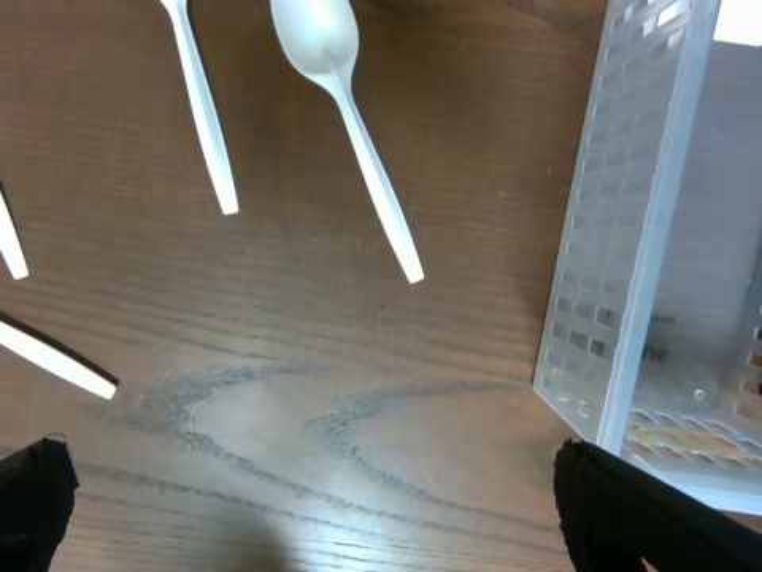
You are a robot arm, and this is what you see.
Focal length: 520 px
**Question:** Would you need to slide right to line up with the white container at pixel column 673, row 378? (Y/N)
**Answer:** Y

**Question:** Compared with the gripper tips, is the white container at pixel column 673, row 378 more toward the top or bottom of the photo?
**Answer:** Top

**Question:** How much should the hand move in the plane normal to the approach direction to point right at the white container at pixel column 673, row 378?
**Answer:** Right 19.6 cm; down 9.2 cm

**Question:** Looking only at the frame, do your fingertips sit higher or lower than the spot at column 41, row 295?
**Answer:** Lower

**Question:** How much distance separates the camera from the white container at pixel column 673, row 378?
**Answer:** About 27.4 cm

